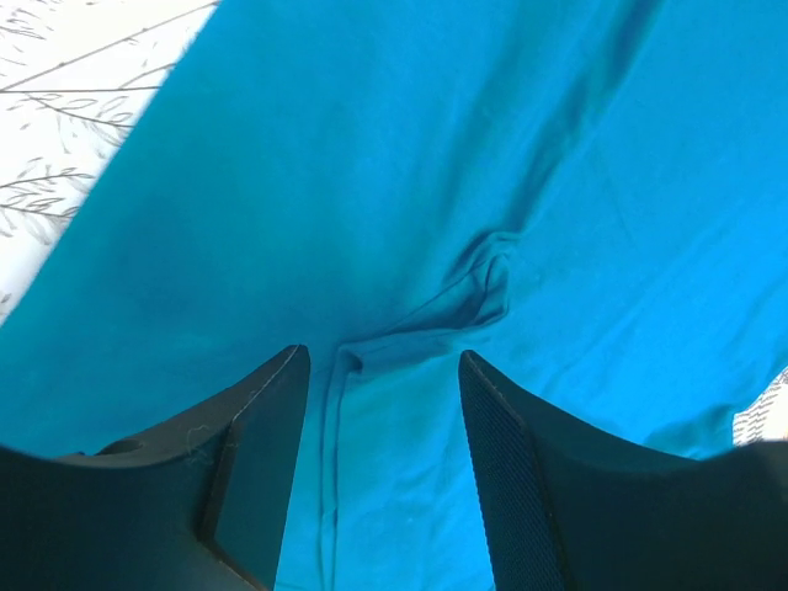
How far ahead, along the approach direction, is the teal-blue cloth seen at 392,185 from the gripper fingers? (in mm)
About 47 millimeters.
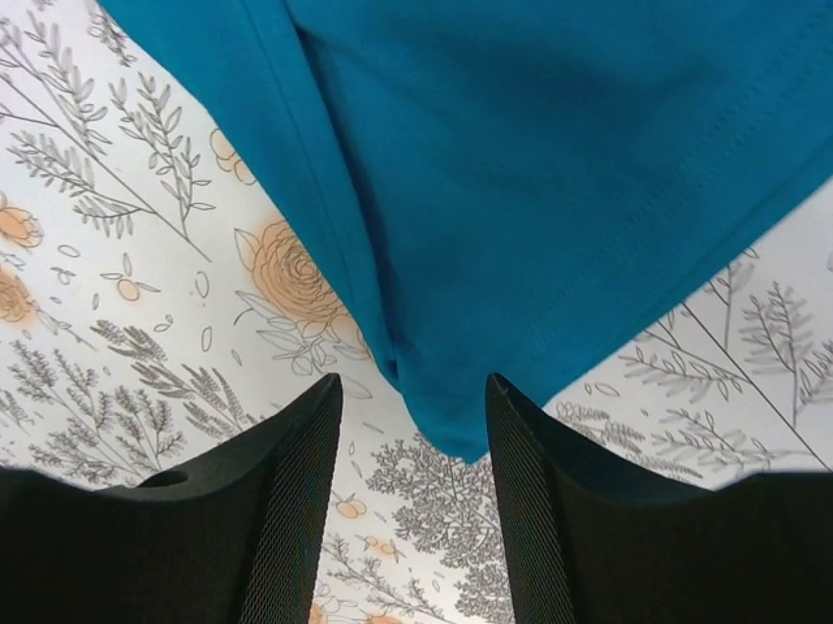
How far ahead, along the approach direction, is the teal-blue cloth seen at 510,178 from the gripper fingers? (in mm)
About 43 millimeters.
